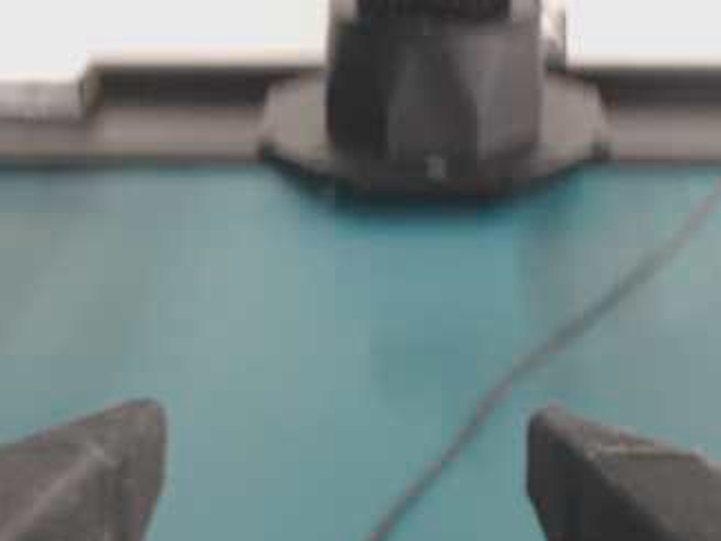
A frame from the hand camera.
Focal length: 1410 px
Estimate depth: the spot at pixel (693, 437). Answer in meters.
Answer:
0.516 m.
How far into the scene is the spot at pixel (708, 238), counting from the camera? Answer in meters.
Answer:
0.650 m.
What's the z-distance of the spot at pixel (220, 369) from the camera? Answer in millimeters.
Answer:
559 mm.
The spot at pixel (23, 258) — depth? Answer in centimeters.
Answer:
64.1 cm.
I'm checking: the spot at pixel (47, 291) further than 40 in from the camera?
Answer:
Nope.
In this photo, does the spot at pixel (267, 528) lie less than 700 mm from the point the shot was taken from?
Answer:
Yep.
